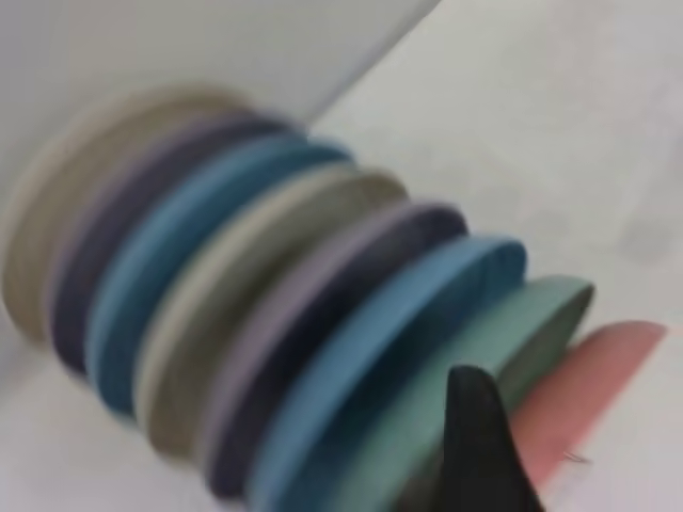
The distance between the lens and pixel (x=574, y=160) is 49.0 cm.
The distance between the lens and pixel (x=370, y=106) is 54.2 cm.
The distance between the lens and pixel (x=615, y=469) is 39.7 cm.
